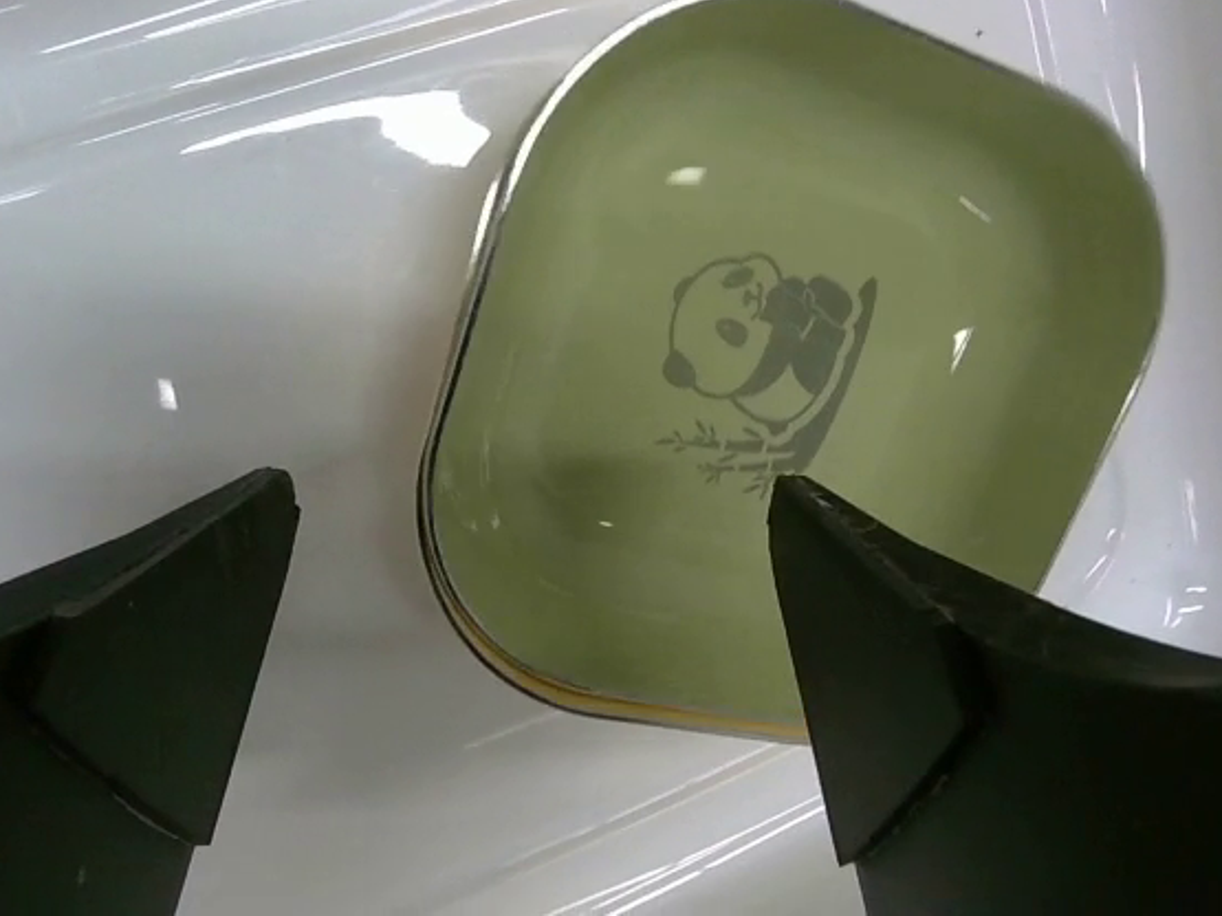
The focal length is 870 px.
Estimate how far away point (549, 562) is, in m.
0.198
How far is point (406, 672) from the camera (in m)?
0.207
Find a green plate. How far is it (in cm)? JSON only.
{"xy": [798, 238], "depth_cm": 19.6}
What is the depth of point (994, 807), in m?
0.072
